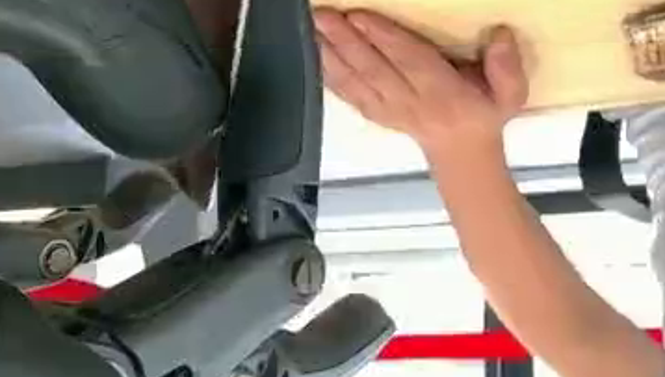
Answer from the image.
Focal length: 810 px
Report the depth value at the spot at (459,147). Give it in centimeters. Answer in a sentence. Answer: The estimated depth of the spot at (459,147) from the camera is 55.0 cm.
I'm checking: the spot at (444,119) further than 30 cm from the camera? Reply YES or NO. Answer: YES.
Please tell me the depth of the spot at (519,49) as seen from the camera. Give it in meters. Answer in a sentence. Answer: Looking through the camera, the spot at (519,49) is about 0.525 m away.
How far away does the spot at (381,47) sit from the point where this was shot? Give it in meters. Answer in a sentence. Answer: Looking through the camera, the spot at (381,47) is about 0.484 m away.
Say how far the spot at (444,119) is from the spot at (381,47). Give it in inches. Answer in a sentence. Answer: Between the spot at (444,119) and the spot at (381,47), the distance is 2.9 in.
